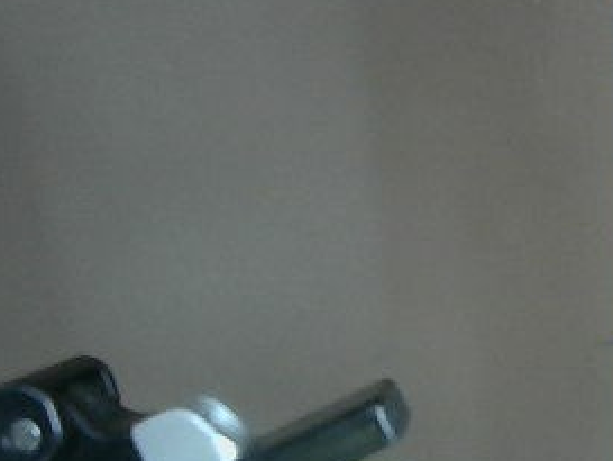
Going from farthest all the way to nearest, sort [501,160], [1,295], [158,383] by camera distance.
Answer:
[1,295] > [158,383] > [501,160]

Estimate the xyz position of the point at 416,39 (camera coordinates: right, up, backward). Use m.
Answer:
(0.034, 0.060, -0.322)

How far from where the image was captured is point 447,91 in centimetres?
32.2

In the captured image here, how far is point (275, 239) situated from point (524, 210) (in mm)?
103

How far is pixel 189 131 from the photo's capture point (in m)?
0.391

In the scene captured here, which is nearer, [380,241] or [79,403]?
[79,403]

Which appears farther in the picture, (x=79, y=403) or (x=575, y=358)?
(x=575, y=358)

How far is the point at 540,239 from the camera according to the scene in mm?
320

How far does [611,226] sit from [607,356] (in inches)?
1.76

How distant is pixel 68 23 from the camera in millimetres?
409

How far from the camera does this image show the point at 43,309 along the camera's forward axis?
47.8 cm

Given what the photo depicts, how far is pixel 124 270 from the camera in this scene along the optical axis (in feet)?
1.440

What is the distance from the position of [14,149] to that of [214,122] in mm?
111

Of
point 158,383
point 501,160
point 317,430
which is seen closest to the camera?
point 317,430

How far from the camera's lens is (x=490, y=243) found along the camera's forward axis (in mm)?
332

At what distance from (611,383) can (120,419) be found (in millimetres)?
199

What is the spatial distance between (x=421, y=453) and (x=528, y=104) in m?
0.142

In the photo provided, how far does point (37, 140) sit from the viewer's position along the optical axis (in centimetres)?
44.2

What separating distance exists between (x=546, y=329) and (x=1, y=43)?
9.77 inches

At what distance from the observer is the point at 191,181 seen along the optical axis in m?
0.400

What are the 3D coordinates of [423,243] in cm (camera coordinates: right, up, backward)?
(3.9, -0.5, -34.7)

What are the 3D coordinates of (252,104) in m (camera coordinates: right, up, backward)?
(-0.019, 0.044, -0.369)

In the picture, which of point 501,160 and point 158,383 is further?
point 158,383
